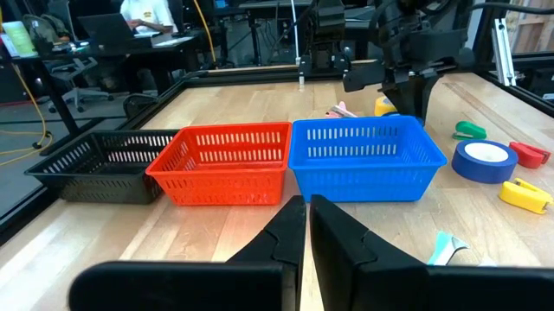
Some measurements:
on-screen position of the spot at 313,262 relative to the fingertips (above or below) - below
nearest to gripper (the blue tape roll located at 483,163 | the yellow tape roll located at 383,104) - the blue tape roll
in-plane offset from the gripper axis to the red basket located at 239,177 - 5.2 cm to the left and 6.2 cm down
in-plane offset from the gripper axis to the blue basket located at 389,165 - 9.7 cm to the right and 4.5 cm down
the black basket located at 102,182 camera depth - 31.9 cm
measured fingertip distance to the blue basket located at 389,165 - 19.2 cm
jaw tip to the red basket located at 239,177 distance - 18.8 cm
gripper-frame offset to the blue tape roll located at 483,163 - 22.3 cm to the right, 5.9 cm down and 20.1 cm forward
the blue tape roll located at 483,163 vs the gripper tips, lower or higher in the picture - higher
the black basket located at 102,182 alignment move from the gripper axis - 21.4 cm to the left and 8.0 cm down
